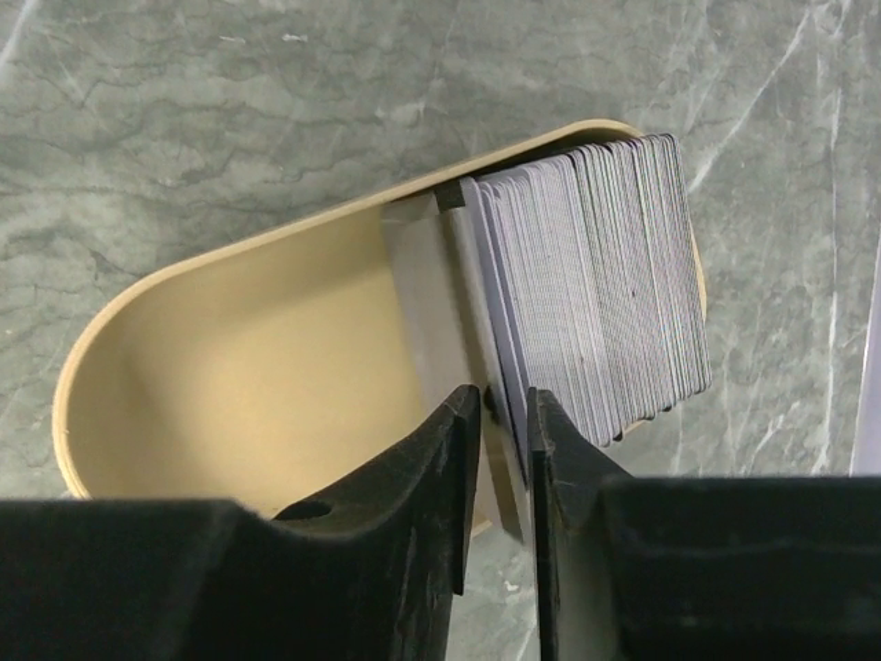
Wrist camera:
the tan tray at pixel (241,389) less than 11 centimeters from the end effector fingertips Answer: yes
